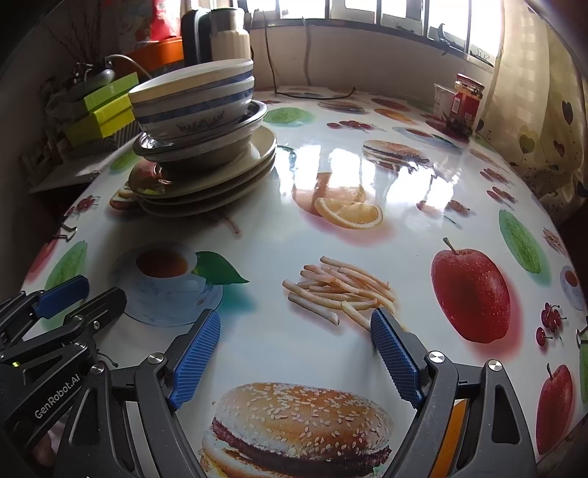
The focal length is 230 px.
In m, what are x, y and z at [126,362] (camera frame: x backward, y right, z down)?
(-0.100, -0.105, 0.070)

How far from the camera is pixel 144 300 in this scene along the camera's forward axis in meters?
0.13

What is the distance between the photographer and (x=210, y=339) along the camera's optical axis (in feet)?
0.33

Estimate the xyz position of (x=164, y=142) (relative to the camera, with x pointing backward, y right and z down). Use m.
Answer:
(-0.146, -0.105, -0.087)

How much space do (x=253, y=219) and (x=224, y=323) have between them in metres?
0.08

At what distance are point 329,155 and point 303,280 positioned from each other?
0.524ft

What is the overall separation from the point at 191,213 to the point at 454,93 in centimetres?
52.1

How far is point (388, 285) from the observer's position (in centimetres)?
13.3

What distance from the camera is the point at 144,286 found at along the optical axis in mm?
135

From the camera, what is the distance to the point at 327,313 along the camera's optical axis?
0.406 ft

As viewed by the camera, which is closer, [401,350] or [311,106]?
[401,350]

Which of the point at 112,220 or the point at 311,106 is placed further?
the point at 311,106

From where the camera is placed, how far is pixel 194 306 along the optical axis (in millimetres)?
127

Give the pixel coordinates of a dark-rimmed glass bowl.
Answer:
[206, 147]

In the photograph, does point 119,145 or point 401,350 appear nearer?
point 401,350

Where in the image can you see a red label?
(467, 99)

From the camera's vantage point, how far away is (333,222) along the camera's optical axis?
16.8 cm

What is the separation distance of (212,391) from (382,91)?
28.61 inches

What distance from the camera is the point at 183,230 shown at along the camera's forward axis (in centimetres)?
16.7

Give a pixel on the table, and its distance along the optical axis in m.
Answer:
[368,177], 0.206 m
